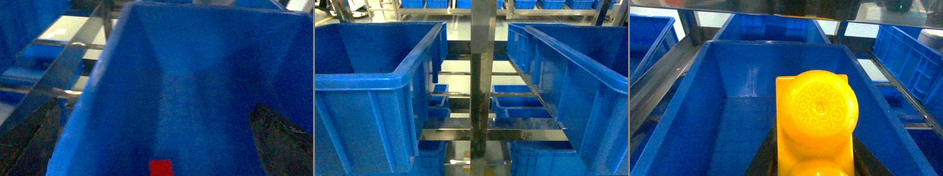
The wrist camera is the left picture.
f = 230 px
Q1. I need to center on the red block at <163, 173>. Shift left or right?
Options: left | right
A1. right

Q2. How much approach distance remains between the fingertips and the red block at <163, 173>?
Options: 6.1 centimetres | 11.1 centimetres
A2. 11.1 centimetres

